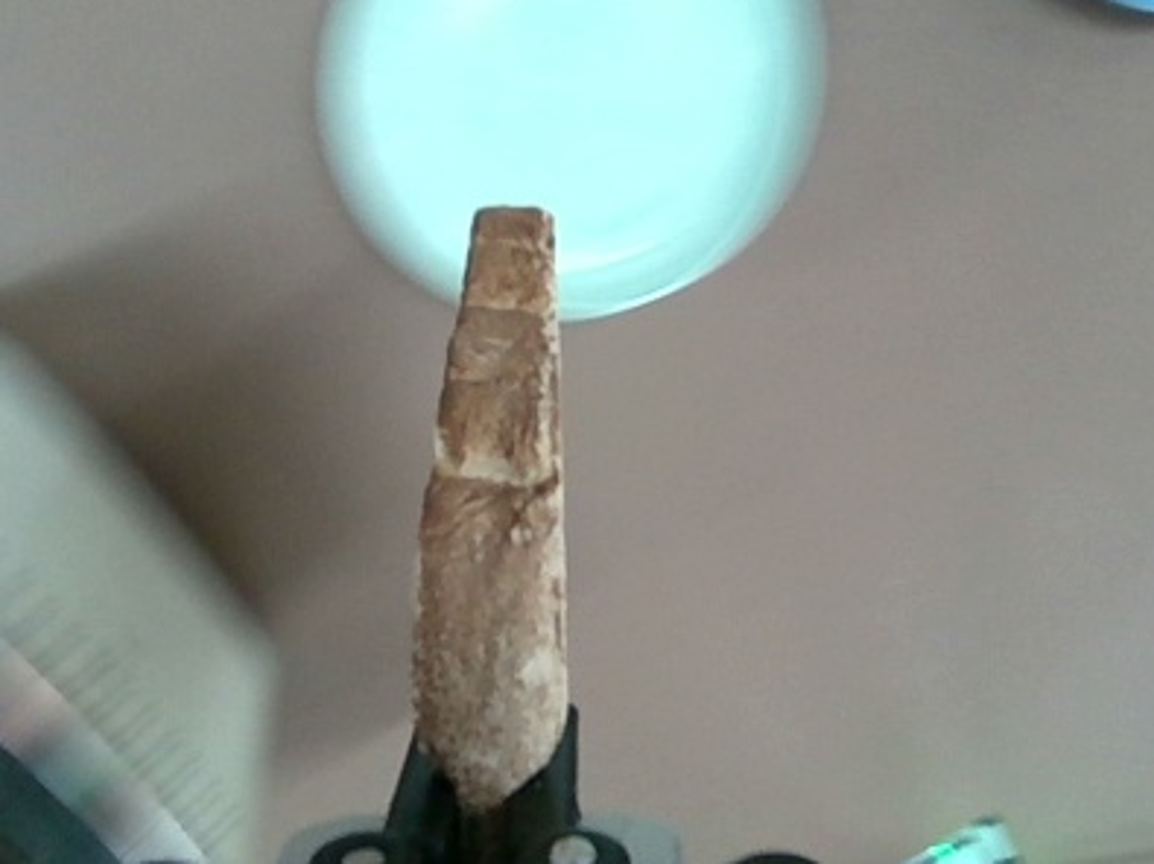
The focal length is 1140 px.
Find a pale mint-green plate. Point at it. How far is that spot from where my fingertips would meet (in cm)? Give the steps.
Where the fingertips would meet: at (499, 769), depth ≈ 16.4 cm
Pale mint-green plate: at (571, 30), depth ≈ 48.6 cm
Forward = object depth - fingertip depth = 48.6 - 16.4 = 32.2 cm
Right of the fingertips ≈ 1.1 cm
Down from the fingertips ≈ -19.6 cm
Total distance = sqrt(forward^2 + right^2 + down^2) = sqrt(32.2^2 + 1.1^2 + (-19.6)^2) = 37.7 cm
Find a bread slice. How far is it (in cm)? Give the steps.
Position in the image: (492, 550)
Edge pixels: (425, 509), (562, 509)
Size in pixels = 562 - 425 = 137 px
True size ≈ 1.7 cm
Distance = focal length * true size / size in pixels = 1140 * 1.7 / 137 = 14.1 cm
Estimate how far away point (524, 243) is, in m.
0.175
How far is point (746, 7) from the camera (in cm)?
49.1
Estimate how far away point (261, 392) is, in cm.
51.5
